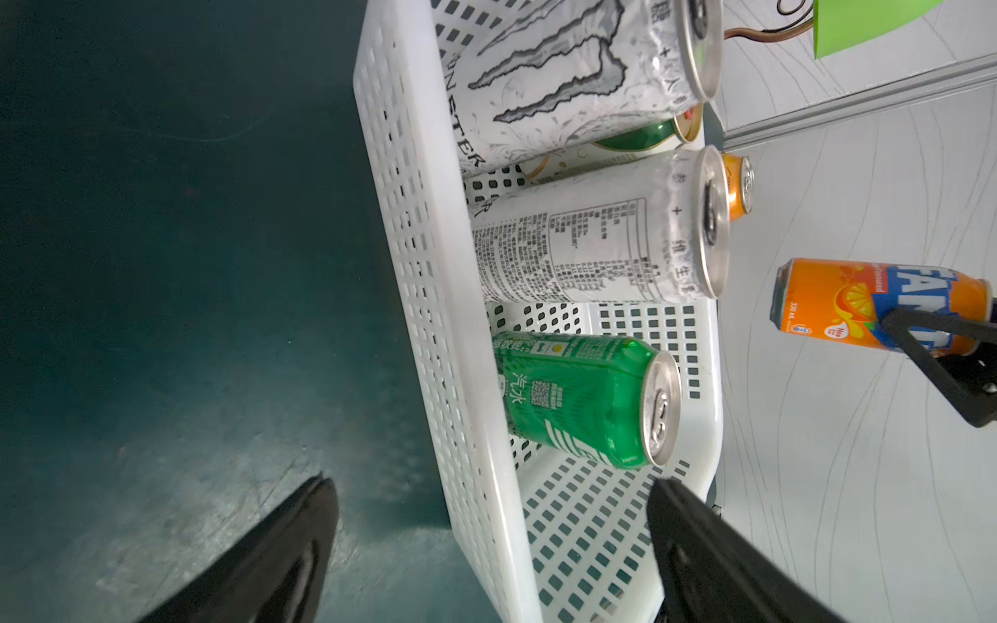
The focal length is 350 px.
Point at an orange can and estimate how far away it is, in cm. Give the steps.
Location: (832, 299)
Edge pixels: (878, 348), (883, 264)
Size in the image = sqrt((883 - 878)^2 + (348 - 264)^2) = 84 px
Actual size ≈ 6.1 cm
Distance = focal length * actual size / size in the image = 350 * 6.1 / 84 = 25.4 cm
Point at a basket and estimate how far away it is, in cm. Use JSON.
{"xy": [548, 522], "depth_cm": 24.0}
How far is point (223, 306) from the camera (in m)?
0.144
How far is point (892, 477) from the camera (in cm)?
56.2
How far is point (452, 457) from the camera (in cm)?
18.1
